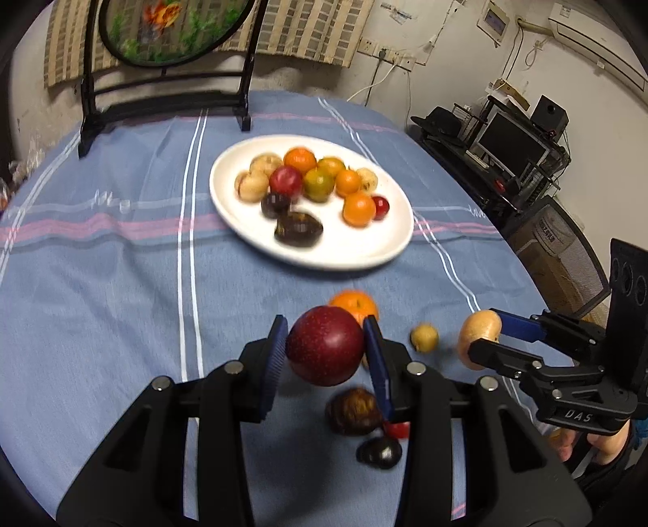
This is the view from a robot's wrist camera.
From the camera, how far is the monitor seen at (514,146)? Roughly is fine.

100 cm

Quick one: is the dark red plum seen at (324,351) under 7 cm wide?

yes

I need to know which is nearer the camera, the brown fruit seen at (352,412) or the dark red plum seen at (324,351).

the dark red plum

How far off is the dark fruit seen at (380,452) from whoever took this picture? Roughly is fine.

13 cm

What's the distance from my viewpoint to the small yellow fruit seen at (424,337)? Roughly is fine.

21 cm

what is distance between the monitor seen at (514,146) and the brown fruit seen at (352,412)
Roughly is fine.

156 cm

